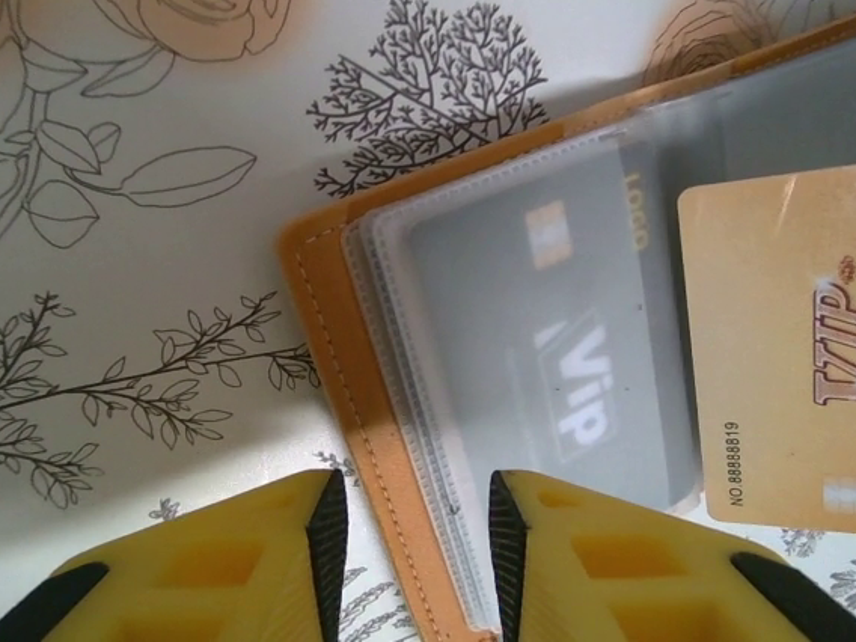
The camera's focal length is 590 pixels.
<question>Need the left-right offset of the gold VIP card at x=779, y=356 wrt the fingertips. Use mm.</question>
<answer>Right 74 millimeters</answer>
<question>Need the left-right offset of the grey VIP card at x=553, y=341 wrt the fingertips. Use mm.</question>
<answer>Right 27 millimeters</answer>
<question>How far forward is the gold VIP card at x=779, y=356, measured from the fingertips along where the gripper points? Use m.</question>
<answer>Approximately 0.031 meters</answer>
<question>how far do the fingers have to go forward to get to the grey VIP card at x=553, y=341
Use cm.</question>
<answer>Approximately 3.0 centimeters</answer>
